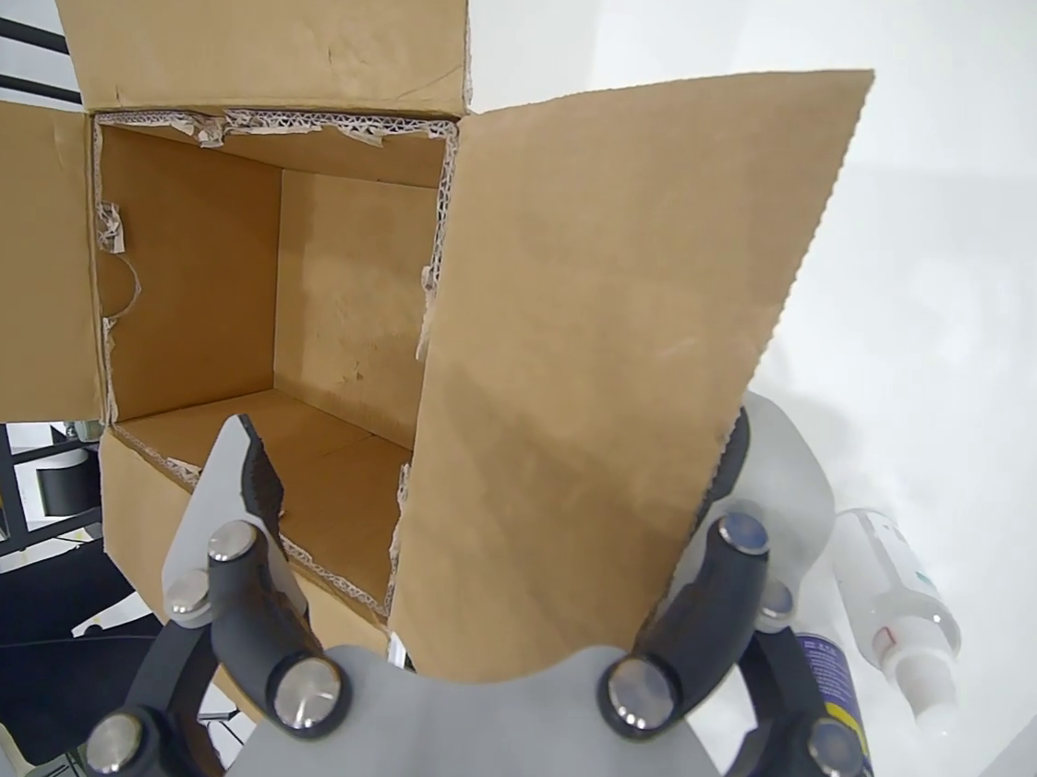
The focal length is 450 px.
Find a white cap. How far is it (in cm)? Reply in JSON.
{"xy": [926, 682], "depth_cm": 15.1}
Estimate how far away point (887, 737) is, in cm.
26.2
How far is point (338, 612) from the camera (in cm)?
23.5
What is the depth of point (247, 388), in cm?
44.3
